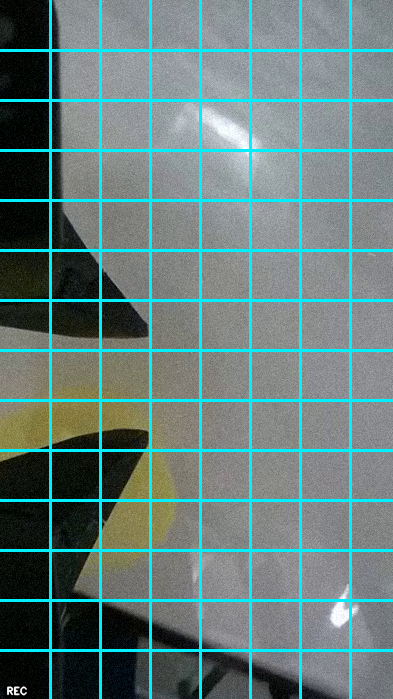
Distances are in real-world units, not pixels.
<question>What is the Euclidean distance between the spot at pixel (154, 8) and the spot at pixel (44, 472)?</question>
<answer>22.2 centimetres</answer>
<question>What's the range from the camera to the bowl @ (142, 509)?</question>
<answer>27.7 centimetres</answer>
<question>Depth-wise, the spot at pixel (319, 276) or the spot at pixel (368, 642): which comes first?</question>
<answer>The spot at pixel (319, 276)</answer>
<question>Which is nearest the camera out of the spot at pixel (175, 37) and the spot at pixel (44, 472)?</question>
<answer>The spot at pixel (44, 472)</answer>
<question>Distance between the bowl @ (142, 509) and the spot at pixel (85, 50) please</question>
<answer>29.6 centimetres</answer>
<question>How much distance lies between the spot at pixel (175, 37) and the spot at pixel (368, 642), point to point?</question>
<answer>52.3 centimetres</answer>
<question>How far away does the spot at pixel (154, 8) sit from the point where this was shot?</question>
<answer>17.6 centimetres</answer>
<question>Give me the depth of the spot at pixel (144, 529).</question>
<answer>28.4 centimetres</answer>
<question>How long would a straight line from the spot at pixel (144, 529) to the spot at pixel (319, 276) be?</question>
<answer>23.3 centimetres</answer>
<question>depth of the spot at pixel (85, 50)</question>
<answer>18.1 centimetres</answer>
